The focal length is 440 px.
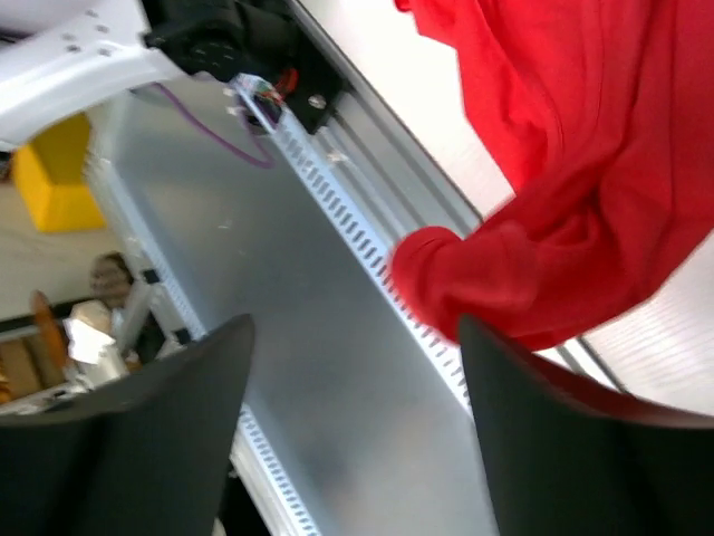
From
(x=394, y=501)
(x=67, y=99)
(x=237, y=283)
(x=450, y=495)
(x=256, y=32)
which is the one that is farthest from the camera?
(x=237, y=283)

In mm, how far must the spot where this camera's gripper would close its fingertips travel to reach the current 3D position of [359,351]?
339

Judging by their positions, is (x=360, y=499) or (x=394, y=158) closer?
(x=394, y=158)

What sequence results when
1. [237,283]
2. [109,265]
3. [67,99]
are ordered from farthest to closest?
[109,265] → [237,283] → [67,99]

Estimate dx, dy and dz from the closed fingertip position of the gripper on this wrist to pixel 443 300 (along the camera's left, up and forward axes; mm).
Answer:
(-35, 7, 25)

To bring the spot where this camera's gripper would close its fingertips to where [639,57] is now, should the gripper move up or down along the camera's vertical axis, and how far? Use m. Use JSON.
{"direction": "up", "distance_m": 0.139}

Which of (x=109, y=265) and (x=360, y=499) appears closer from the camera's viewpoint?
(x=360, y=499)

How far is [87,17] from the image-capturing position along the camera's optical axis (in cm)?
34.3

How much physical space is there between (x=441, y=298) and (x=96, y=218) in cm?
280.0

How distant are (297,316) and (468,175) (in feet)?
0.909

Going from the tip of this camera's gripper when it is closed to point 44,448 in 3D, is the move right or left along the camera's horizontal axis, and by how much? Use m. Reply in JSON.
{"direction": "left", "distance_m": 0.037}

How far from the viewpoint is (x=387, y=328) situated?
451mm

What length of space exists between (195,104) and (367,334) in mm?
398

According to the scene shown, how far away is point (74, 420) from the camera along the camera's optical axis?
0.061 m

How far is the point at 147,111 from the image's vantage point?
67.9cm

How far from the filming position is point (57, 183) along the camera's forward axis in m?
2.198

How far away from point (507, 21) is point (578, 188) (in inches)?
5.02

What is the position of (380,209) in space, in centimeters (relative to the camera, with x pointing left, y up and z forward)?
(-2.2, 6.3, 42.7)

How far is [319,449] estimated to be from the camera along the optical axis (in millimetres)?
559

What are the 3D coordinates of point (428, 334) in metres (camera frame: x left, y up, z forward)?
(-0.068, -0.058, 0.421)

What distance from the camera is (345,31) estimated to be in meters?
0.414

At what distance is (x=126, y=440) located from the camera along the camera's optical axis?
0.230 ft

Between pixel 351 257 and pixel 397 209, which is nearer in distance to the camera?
pixel 397 209

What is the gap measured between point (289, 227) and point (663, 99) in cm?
37.6

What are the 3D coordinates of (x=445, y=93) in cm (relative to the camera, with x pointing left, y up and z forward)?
(-7.3, 15.1, 36.2)

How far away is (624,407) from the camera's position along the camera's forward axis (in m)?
0.073

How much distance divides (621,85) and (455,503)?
393mm
